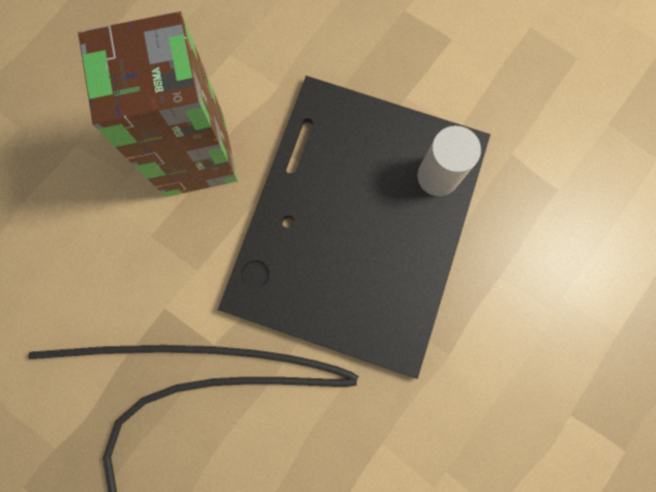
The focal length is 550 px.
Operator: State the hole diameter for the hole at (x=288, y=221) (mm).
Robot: 9 mm
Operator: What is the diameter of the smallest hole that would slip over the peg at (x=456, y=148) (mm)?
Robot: 31 mm
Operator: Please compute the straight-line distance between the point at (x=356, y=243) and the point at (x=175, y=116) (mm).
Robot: 161 mm
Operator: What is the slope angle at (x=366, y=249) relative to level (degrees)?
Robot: 0°
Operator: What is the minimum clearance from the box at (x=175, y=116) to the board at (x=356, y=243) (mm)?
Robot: 21 mm
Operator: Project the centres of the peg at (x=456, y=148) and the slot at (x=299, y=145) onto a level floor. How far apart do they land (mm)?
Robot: 105 mm
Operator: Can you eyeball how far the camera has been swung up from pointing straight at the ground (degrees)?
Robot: 11°
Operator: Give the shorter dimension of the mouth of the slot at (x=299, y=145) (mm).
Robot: 8 mm
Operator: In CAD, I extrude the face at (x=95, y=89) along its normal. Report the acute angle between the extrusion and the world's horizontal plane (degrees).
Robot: 90°
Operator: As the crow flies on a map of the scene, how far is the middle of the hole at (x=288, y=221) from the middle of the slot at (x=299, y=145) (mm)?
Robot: 59 mm
